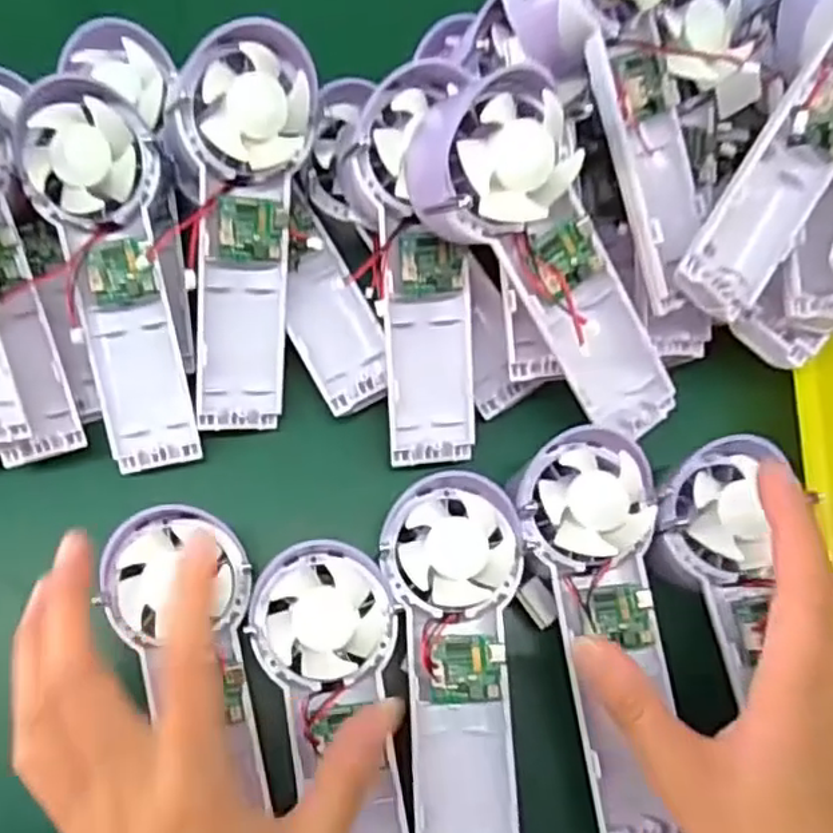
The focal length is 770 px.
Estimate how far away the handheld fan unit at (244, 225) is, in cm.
35.7
